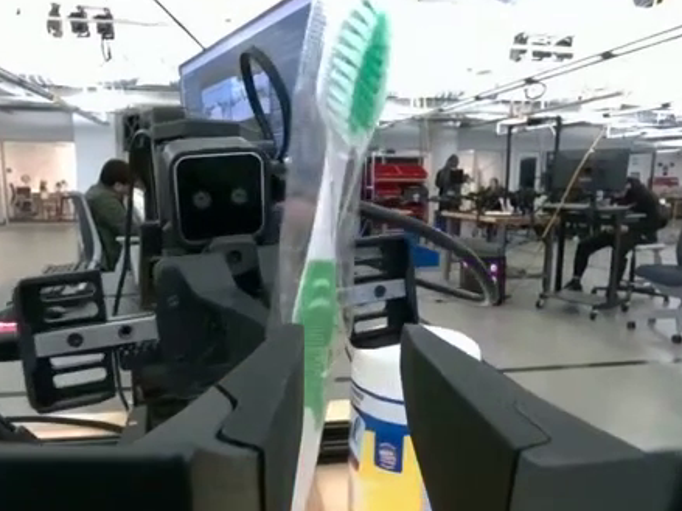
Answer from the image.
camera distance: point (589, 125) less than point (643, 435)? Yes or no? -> No
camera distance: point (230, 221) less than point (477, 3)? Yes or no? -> Yes
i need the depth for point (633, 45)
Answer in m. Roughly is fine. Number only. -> 4.8
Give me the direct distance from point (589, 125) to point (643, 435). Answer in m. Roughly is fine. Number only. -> 3.9
